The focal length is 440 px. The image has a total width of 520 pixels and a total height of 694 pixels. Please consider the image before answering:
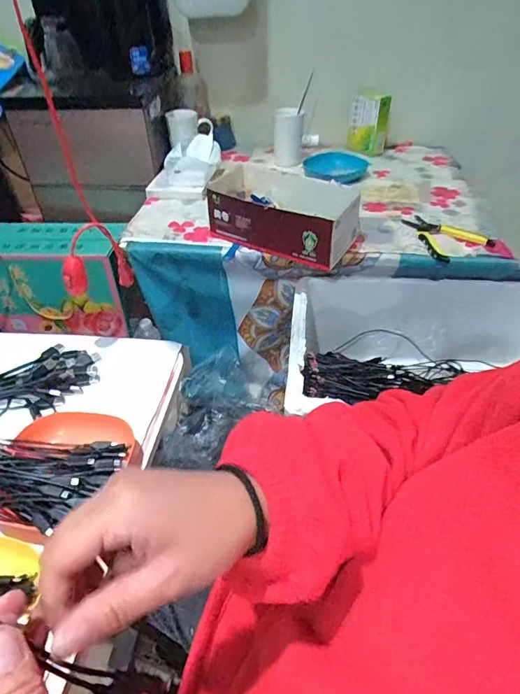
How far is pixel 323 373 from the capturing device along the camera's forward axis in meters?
0.719

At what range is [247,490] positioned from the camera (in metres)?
0.258

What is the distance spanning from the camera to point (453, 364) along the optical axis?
927 millimetres

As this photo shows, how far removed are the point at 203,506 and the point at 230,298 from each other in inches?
26.65

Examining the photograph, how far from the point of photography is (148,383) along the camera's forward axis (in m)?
0.582

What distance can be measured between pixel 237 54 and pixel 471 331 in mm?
815

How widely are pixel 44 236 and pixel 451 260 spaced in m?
0.863

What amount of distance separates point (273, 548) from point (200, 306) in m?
0.686

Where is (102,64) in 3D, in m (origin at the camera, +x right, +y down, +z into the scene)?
(-0.357, -0.639, 1.001)

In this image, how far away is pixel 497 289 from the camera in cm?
82.7

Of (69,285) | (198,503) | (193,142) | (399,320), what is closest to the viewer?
(198,503)

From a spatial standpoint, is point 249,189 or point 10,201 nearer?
point 249,189

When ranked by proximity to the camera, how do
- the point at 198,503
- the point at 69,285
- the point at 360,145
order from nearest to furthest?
1. the point at 198,503
2. the point at 69,285
3. the point at 360,145

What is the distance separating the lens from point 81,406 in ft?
1.849

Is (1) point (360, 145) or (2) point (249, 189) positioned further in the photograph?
(1) point (360, 145)

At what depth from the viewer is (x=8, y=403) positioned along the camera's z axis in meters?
0.558

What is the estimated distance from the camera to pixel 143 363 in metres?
0.608

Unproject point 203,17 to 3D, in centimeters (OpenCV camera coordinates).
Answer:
(-12.4, -71.6, 96.2)

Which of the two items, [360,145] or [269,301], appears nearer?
[269,301]

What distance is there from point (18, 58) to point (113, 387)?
0.870 m

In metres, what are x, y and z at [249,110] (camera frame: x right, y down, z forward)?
(-0.029, -0.641, 1.201)

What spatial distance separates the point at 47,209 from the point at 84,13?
16.81 inches

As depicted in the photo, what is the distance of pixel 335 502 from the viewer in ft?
0.879
